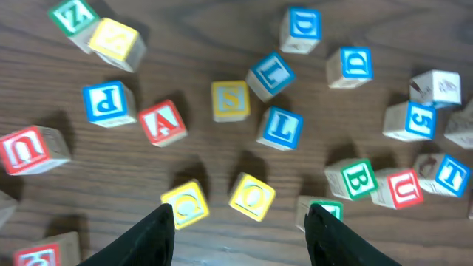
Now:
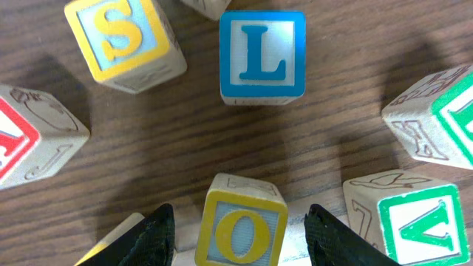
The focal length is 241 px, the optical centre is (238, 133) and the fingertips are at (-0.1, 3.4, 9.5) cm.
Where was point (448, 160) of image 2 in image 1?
[344, 195]
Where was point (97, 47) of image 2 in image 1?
[220, 102]
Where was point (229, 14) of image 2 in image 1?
[275, 107]
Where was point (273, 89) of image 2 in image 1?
[283, 142]
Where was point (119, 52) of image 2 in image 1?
[228, 107]
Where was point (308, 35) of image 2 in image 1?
[302, 123]
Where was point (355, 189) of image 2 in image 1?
[303, 198]
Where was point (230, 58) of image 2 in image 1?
[270, 124]
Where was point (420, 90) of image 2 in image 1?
[341, 162]
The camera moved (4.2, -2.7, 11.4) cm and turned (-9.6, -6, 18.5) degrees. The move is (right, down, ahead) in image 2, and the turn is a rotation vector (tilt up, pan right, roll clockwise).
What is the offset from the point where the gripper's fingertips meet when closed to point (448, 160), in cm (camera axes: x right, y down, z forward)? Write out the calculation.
Same point in image 1: (344, 195)
Lens distortion: small
Corrected for the turn = (344, 195) rotated by (9.6, 6, -18.5) degrees = (382, 114)
Parallax in x = 382 - 448 = -66 px
Pixels from centre = 382 - 238 = 144 px
Depth = (focal length * move right - pixels from centre * move ahead) / parallax = (241 * 4.2 - 144 * 11.4) / (-66) = (1012.2 - 1641.6) / (-66) = -629.4 / (-66) = 9.5 cm
Right of the camera: about 8.5 cm
Down from the camera: about 1.1 cm
From the fingertips = (right, down, depth) - fingertips = (8.5, 1.1, 9.5) - (-0.1, 3.4, 9.5) = (8.6, -2.3, 0.0) cm
Is that point where the fingertips would close? no
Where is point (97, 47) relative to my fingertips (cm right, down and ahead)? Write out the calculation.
Same point in image 1: (220, 102)
Lens distortion: small
Corrected for the turn = (220, 102) rotated by (9.6, 6, -18.5) degrees = (229, 64)
Parallax in x = 229 - 97 = 132 px
Pixels from centre = 229 - 238 = -9 px
Depth = (focal length * move right - pixels from centre * move ahead) / parallax = (241 * 4.2 - (-9) * 11.4) / 132 = (1012.2 - (-102.6)) / 132 = 1114.8 / 132 = 8.4 cm
Right of the camera = (x - centre x) * depth / focal length = (97 - 238) * 8.4 / 241 = -4.9 cm
Down from the camera = (y - centre y) * depth / focal length = (47 - 133) * 8.4 / 241 = -3.0 cm
From the fingertips = (right, down, depth) - fingertips = (-4.9, -3.0, 8.4) - (-0.1, 3.4, 9.5) = (-4.8, -6.4, -1.1) cm
Is that point where the fingertips would close? no
